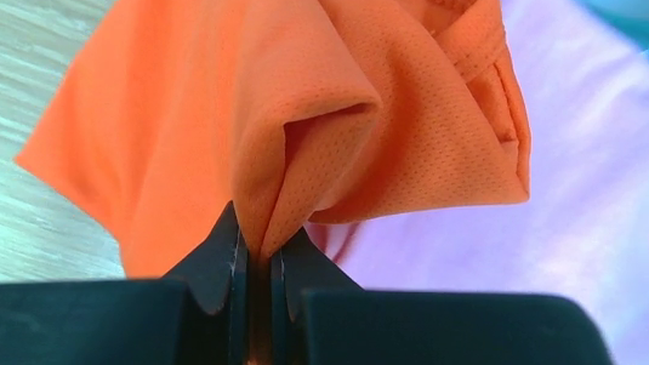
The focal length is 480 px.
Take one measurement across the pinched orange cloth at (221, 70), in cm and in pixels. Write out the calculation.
True span ≈ 21.9 cm
Edge pixels: (44, 112), (498, 6)
Apparent span = √((498 − 44)² + (112 − 6)²) = 466 px
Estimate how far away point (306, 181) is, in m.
0.100
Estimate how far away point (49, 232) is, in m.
0.281
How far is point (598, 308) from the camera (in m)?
0.218
